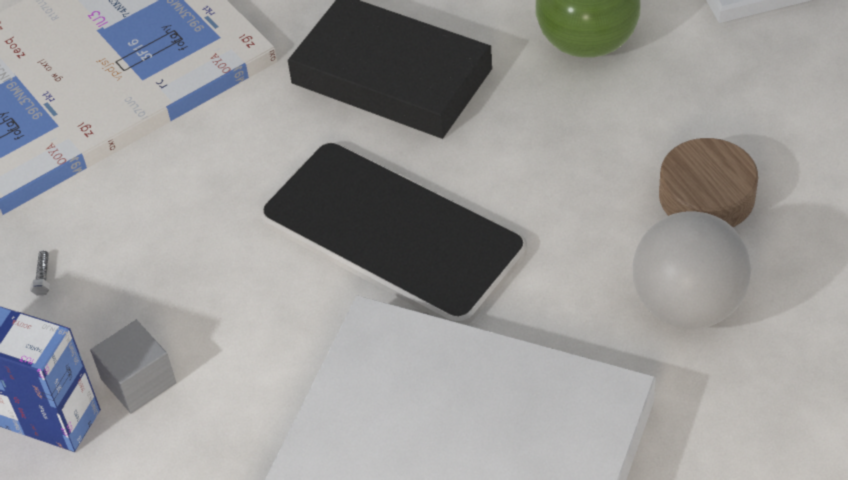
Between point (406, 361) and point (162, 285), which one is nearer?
point (406, 361)

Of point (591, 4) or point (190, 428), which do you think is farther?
point (591, 4)

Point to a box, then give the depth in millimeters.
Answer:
[391,65], 1031 millimeters

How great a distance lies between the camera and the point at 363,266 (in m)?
0.956

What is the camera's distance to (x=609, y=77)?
104.4 centimetres

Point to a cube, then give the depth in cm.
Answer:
[133,366], 89.8 cm

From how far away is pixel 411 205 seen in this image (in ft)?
3.218

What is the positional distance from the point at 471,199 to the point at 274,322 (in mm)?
135

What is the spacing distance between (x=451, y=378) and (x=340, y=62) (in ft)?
0.785

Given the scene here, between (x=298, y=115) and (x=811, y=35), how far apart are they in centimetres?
31.4

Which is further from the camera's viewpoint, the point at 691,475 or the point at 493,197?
the point at 493,197

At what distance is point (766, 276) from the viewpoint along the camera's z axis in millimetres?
945

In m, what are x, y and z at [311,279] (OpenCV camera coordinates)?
(-0.062, 0.022, 0.963)

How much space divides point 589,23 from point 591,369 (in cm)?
23.2

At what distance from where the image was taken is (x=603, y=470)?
2.779ft

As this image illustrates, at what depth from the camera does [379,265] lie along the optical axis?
37.62 inches

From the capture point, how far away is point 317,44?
41.18 inches

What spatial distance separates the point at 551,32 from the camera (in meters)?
1.030

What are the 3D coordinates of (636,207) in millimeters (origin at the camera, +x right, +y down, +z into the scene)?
(119, -18, 981)
